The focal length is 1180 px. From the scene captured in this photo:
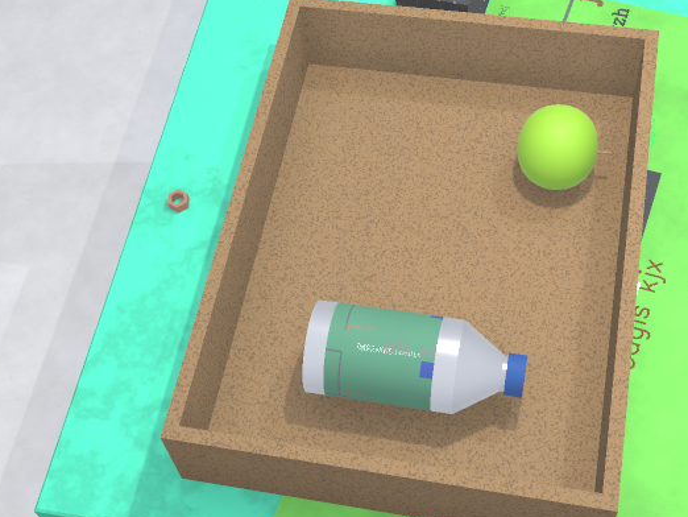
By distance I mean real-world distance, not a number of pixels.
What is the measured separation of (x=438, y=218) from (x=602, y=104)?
0.177m

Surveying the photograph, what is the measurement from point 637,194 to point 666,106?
0.165 metres

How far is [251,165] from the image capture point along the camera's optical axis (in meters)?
0.899

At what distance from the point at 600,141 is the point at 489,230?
0.412ft

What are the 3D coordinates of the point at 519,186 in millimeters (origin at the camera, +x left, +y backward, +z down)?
(-142, -957, -58)

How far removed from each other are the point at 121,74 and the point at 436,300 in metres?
1.101

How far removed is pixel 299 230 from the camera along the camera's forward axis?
3.121 feet

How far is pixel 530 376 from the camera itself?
869 mm

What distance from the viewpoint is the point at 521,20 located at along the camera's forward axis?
3.130 feet

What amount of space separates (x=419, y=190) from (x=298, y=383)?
0.194 meters

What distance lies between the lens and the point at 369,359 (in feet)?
2.680

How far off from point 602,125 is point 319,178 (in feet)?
0.783

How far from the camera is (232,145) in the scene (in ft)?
3.300

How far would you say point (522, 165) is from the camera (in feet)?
3.041

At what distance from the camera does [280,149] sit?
0.976 m

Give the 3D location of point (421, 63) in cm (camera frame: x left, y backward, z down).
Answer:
(-6.6, -101.2, -16.6)

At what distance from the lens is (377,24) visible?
3.217 ft

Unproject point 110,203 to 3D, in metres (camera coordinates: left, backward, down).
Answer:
(0.345, -1.744, -0.081)
